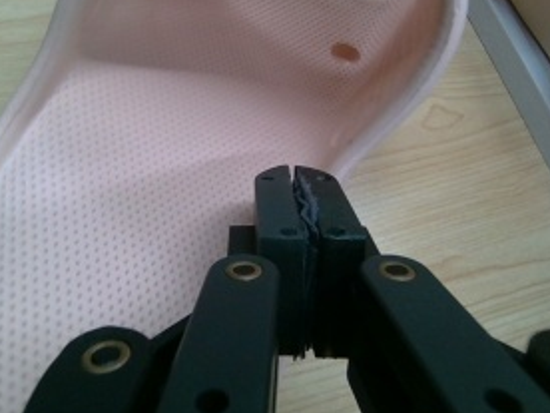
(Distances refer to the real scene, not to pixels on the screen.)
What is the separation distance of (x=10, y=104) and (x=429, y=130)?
151 mm

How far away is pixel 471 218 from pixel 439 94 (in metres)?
0.06

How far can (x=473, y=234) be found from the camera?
0.17m

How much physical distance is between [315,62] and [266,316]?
122 millimetres

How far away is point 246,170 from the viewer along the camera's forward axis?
0.14 meters

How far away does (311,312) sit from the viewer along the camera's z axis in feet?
0.28

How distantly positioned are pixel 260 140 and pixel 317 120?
0.03m

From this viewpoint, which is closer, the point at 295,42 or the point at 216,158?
the point at 216,158

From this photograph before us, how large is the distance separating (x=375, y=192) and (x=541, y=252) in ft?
0.23

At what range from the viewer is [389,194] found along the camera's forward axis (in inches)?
6.36

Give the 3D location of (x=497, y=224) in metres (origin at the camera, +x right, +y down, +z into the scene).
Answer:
(0.085, 0.007, 0.171)

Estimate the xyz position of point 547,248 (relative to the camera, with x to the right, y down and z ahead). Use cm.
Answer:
(10.6, 1.6, 17.4)

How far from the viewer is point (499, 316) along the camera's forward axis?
0.16 m

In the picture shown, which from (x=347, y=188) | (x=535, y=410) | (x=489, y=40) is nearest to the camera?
(x=535, y=410)

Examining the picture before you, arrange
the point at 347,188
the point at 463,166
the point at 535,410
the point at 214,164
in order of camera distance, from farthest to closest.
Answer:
the point at 463,166, the point at 347,188, the point at 214,164, the point at 535,410

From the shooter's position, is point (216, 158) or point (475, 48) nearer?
point (216, 158)

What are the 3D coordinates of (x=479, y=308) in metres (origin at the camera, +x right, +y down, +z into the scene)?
(0.071, 0.036, 0.156)

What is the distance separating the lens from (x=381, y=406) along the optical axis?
72 millimetres

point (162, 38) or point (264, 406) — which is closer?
point (264, 406)

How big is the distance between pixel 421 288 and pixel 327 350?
0.087 feet

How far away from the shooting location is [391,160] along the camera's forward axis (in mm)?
167

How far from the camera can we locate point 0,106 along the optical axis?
12.9cm

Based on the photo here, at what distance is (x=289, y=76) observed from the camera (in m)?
0.16
